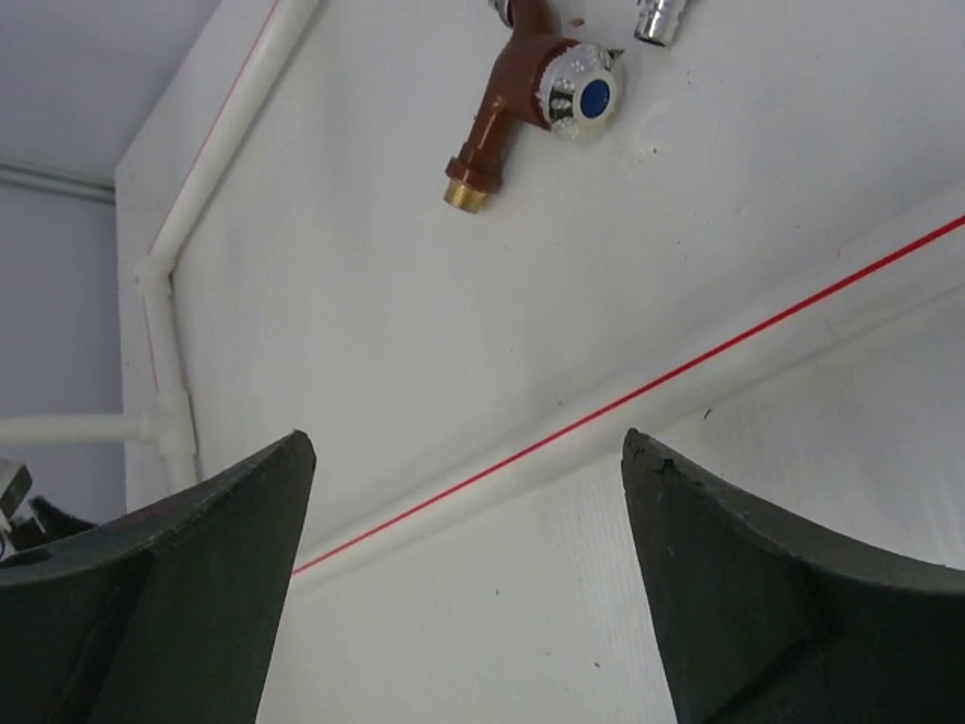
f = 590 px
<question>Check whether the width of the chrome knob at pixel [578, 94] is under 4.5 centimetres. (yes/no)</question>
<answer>yes</answer>
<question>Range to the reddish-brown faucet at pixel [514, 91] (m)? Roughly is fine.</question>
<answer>approx. 0.26 metres</answer>
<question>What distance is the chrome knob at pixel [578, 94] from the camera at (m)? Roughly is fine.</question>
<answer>approx. 0.24 metres</answer>
